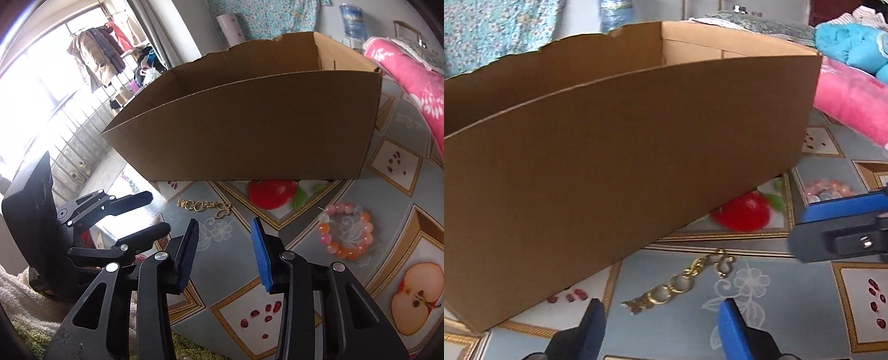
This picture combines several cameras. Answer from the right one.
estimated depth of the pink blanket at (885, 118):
34.7 centimeters
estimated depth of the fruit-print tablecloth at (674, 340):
13.0 centimeters
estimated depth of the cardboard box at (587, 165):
12.4 centimeters
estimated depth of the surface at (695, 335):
13.2 centimeters
